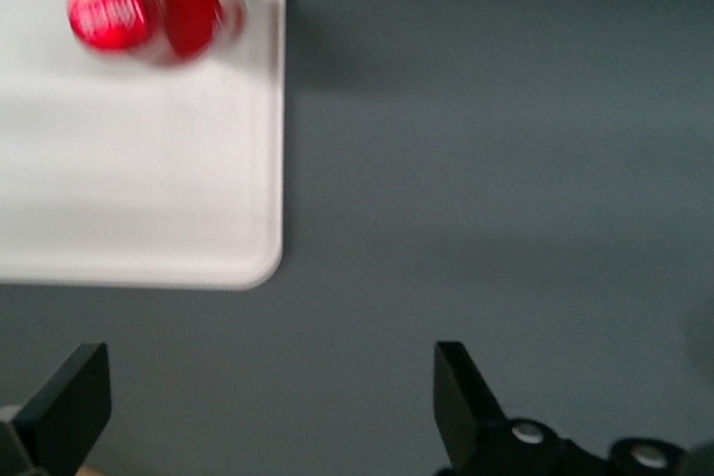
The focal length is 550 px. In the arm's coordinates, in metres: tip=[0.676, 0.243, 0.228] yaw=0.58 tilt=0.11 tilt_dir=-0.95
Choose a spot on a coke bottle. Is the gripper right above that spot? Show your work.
Coke bottle: pixel (143, 17)
Spot straight below the gripper: (285, 160)
Gap right in the picture: about -0.045 m
Gap up in the picture: about 0.093 m
Picture right, in the arm's axes = (cos(yaw), sin(yaw)) = (cos(0.58), sin(0.58)) = (0.836, 0.548)
Picture up, in the arm's axes = (-sin(yaw), cos(yaw)) = (-0.548, 0.836)
Move = gap right * picture right + gap up * picture up = -0.045 * (0.836, 0.548) + 0.093 * (-0.548, 0.836) = (-0.089, 0.053) m
Target = tip + move = (0.676, 0.243) + (-0.089, 0.053) = (0.587, 0.296) m
Length of the move = sqrt((-0.089)^2 + 0.053^2) = 0.104 m
Lined up (within 0.02 m)? 0.104 >= 0.02, so no
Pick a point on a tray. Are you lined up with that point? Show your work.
Tray: pixel (123, 207)
Spot straight below the gripper: (285, 160)
Gap right in the picture: about -0.117 m
Gap up in the picture: about -0.033 m
Picture right, in the arm's axes = (cos(yaw), sin(yaw)) = (cos(0.58), sin(0.58)) = (0.836, 0.548)
Picture up, in the arm's axes = (-sin(yaw), cos(yaw)) = (-0.548, 0.836)
Move = gap right * picture right + gap up * picture up = -0.117 * (0.836, 0.548) + (-0.033) * (-0.548, 0.836) = (-0.080, -0.092) m
Target = tip + move = (0.676, 0.243) + (-0.080, -0.092) = (0.596, 0.151) m
Length of the move = sqrt((-0.080)^2 + (-0.092)^2) = 0.122 m
Lined up (within 0.02 m)? 0.122 >= 0.02, so no
